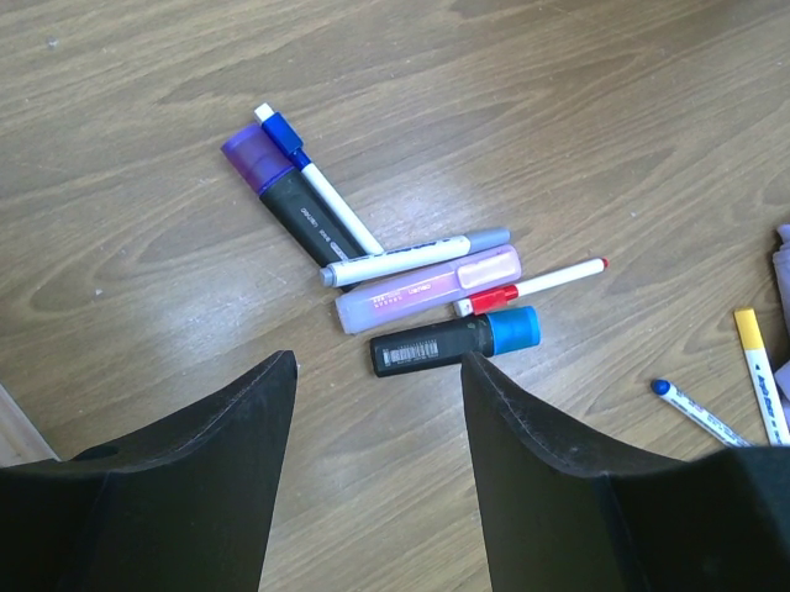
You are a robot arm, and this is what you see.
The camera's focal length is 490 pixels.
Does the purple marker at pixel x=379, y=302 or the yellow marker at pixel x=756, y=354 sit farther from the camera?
the yellow marker
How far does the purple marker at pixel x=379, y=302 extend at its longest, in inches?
4.5 inches
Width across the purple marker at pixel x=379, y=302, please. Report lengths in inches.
0.9 inches
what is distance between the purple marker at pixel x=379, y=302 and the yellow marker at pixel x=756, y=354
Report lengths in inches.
11.3 inches
